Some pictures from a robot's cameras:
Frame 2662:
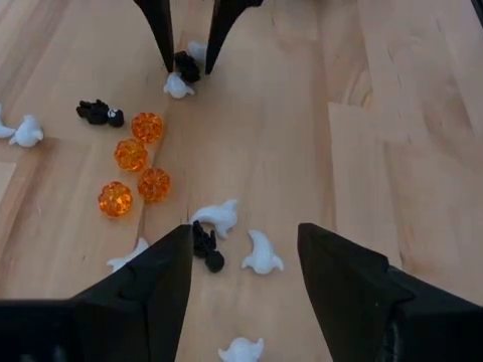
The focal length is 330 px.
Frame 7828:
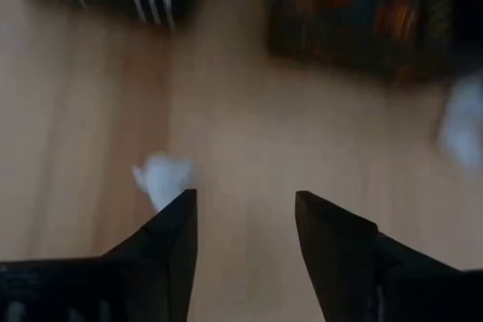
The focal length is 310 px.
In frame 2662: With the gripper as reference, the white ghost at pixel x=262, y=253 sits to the right.
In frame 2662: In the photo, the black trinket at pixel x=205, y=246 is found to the left of the gripper.
